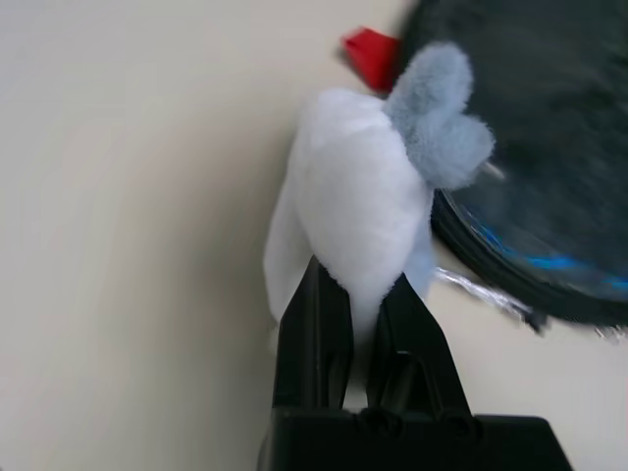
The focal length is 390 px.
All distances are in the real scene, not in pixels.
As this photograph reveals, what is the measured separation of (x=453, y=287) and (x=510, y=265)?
25 millimetres

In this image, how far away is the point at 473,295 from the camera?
166mm

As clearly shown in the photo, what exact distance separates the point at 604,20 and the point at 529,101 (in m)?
0.049

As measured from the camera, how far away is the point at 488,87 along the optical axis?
17.0 centimetres

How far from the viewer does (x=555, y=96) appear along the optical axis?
0.549ft

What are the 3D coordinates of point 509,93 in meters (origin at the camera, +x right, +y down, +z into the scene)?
(0.086, -0.064, 0.169)

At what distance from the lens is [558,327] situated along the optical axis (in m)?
0.160

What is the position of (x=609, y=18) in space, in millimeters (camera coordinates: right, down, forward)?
(130, -96, 169)

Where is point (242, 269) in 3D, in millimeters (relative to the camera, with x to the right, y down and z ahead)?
(-31, 14, 168)

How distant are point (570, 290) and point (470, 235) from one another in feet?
0.148

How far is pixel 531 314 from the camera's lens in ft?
0.530

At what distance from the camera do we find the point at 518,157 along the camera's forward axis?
0.543 ft

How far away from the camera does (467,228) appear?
160 millimetres

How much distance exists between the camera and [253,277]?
16.7 cm

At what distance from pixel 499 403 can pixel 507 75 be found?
0.142m

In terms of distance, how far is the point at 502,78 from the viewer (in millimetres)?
171

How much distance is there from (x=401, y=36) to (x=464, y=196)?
0.081 metres
